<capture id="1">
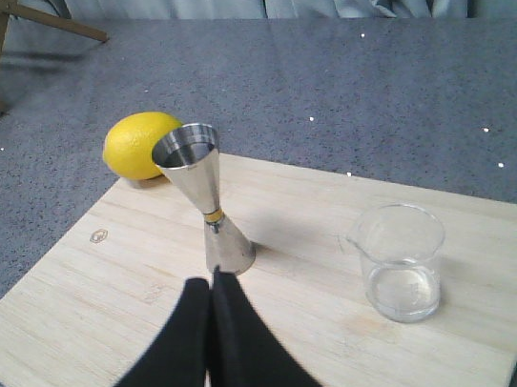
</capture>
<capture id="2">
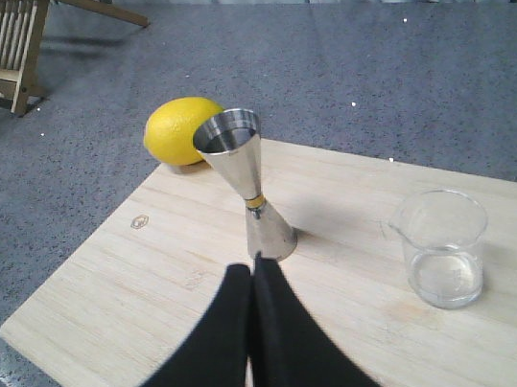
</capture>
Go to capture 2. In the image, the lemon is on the left.
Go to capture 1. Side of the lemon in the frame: left.
